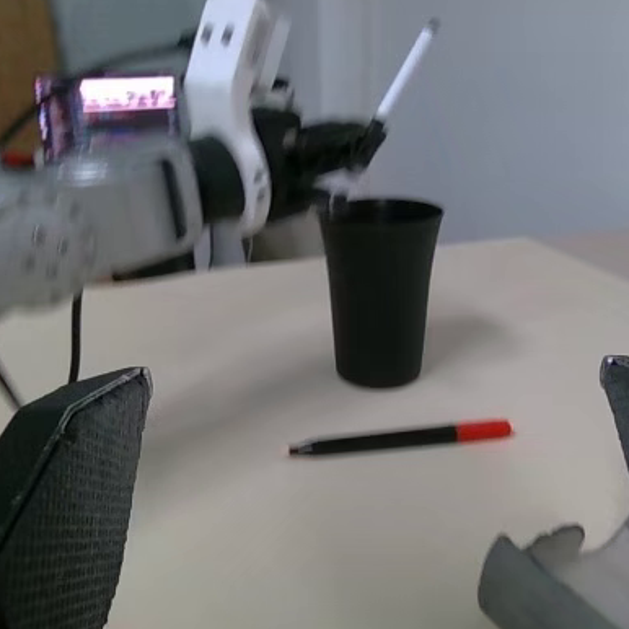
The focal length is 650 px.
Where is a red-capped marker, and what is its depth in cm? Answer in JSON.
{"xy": [475, 431], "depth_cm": 37.0}
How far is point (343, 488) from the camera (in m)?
0.336
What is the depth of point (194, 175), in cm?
30.7
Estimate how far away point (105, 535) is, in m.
0.079
